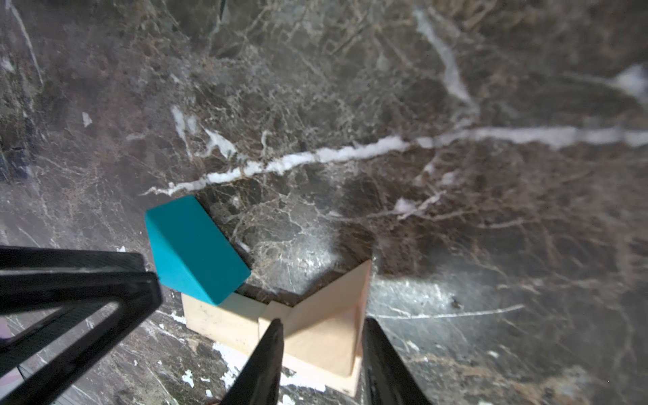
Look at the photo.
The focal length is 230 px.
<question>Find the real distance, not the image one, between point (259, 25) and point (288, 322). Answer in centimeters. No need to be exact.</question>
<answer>Approximately 13 centimeters</answer>
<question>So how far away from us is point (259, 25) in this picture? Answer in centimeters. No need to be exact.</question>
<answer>Approximately 10 centimeters</answer>
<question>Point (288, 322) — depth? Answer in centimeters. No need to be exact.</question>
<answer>Approximately 12 centimeters</answer>
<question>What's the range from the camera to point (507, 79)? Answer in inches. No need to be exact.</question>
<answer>Approximately 3 inches</answer>
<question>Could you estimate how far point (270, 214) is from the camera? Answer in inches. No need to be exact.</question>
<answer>Approximately 5 inches</answer>
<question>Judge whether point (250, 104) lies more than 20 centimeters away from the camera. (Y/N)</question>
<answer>N</answer>
